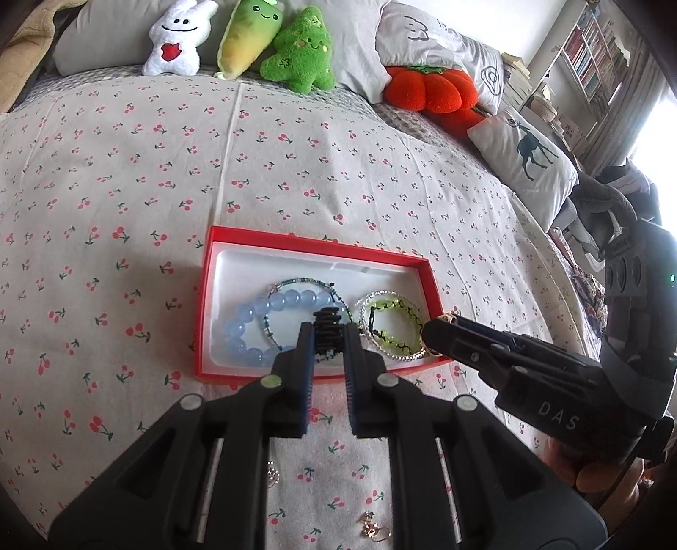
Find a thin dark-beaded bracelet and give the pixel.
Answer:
(296, 282)

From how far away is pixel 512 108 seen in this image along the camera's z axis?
0.678m

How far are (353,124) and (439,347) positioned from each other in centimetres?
34.7

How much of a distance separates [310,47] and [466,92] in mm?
509

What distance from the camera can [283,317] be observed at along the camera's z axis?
16.4 cm

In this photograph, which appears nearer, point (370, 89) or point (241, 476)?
point (241, 476)

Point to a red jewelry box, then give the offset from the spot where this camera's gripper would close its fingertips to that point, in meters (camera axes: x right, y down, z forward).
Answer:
(220, 237), offset (-0.069, -0.054, 0.029)

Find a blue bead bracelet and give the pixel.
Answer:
(271, 326)

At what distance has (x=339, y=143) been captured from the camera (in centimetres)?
32.5

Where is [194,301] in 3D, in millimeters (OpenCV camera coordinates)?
(-98, 26, 174)

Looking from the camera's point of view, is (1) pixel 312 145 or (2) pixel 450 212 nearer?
(1) pixel 312 145

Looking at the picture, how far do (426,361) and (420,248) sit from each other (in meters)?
0.182

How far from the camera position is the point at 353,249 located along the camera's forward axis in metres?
0.192

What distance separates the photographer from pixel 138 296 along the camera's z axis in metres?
0.153

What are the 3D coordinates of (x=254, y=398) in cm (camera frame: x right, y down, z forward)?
(-2.2, 4.0, 7.1)

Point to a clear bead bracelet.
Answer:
(381, 296)

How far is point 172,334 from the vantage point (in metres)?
0.154

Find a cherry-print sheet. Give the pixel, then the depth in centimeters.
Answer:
[296,169], 28.5 centimeters

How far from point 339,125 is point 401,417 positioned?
36.8 centimetres

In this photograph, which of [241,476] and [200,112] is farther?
[200,112]

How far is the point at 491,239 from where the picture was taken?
1.382ft

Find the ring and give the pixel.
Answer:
(444, 320)

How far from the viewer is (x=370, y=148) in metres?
0.353
